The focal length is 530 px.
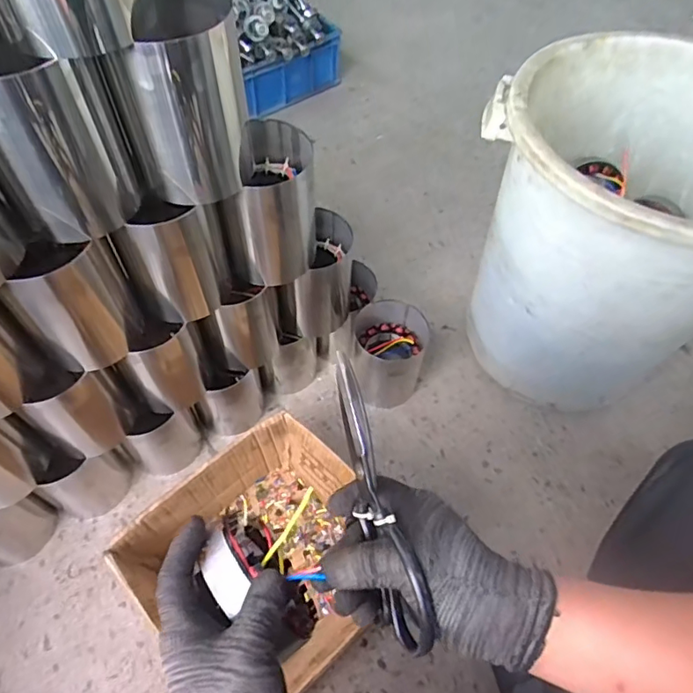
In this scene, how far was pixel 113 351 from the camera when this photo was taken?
636 millimetres

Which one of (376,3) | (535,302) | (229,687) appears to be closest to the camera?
(229,687)

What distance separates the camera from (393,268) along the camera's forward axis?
1151 millimetres

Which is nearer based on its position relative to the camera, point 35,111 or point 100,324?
point 35,111

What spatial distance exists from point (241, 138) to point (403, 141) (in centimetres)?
99.3

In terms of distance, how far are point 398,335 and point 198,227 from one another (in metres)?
0.447

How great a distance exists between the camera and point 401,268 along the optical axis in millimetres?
1149

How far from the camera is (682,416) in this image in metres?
0.967

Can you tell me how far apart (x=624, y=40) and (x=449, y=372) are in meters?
0.582

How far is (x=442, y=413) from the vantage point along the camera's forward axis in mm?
962

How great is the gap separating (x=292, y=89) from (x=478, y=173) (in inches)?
22.01

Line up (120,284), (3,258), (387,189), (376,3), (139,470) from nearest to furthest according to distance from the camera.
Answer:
(3,258) < (120,284) < (139,470) < (387,189) < (376,3)

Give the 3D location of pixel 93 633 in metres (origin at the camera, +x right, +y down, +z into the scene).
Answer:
(-0.357, 0.406, 0.745)

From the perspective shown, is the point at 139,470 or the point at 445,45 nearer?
the point at 139,470

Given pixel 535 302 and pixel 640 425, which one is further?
pixel 640 425

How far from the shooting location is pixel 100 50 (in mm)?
419

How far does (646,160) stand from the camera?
87.0cm

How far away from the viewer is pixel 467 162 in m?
1.350

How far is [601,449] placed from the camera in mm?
937

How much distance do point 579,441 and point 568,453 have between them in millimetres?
35

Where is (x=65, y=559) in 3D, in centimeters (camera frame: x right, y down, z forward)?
(-42.6, 32.4, 80.1)

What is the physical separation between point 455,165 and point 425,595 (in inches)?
48.81

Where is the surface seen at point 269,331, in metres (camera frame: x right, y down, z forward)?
(-0.117, -0.023, 0.799)
